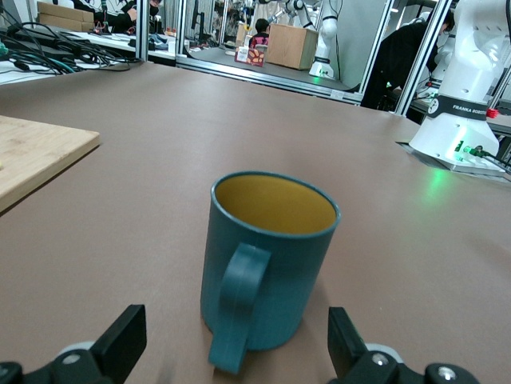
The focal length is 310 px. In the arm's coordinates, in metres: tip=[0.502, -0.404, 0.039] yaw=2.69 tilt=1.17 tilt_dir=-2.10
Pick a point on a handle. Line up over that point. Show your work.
Handle: pixel (247, 266)
Going straight down, the gripper lands at: (238, 312)
Gap right in the picture ≈ 0.000 m
Gap up in the picture ≈ 0.000 m
Picture right, in the arm's axes = (cos(yaw), sin(yaw)) = (cos(2.69), sin(2.69)) = (-0.900, 0.436)
Picture up, in the arm's axes = (-sin(yaw), cos(yaw)) = (-0.436, -0.900)
Move = gap right × picture right + gap up × picture up = 0.000 × (-0.900, 0.436) + 0.000 × (-0.436, -0.900) = (0.000, 0.000) m
New position = tip + move = (0.502, -0.404) + (0.000, 0.000) = (0.502, -0.404) m
Distance to move = √(0.000² + 0.000²) = 0.000 m
Lined up before moving (within 0.02 m)? 0.000 < 0.02, so yes
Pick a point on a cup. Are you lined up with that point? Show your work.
Cup: pixel (274, 223)
Going straight down, the gripper lands at: (238, 312)
Gap right in the picture ≈ 0.022 m
Gap up in the picture ≈ 0.077 m
Picture right, in the arm's axes = (cos(yaw), sin(yaw)) = (cos(2.69), sin(2.69)) = (-0.900, 0.436)
Picture up, in the arm's axes = (-sin(yaw), cos(yaw)) = (-0.436, -0.900)
Move = gap right × picture right + gap up × picture up = 0.022 × (-0.900, 0.436) + 0.077 × (-0.436, -0.900) = (-0.053, -0.060) m
New position = tip + move = (0.502, -0.404) + (-0.053, -0.060) = (0.449, -0.464) m
Distance to move = √((-0.053)² + (-0.060)²) = 0.080 m
Lined up (within 0.02 m)? 0.080 ≥ 0.02, so no
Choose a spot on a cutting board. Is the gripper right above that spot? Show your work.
Cutting board: pixel (36, 150)
Going straight down, the gripper lands at: (238, 312)
Gap right in the picture ≈ -0.244 m
Gap up in the picture ≈ 0.226 m
Picture right, in the arm's axes = (cos(yaw), sin(yaw)) = (cos(2.69), sin(2.69)) = (-0.900, 0.436)
Picture up, in the arm's axes = (-sin(yaw), cos(yaw)) = (-0.436, -0.900)
Move = gap right × picture right + gap up × picture up = -0.244 × (-0.900, 0.436) + 0.226 × (-0.436, -0.900) = (0.121, -0.310) m
New position = tip + move = (0.502, -0.404) + (0.121, -0.310) = (0.623, -0.714) m
Distance to move = √(0.121² + (-0.310)²) = 0.333 m
Lined up (within 0.02 m)? 0.333 ≥ 0.02, so no
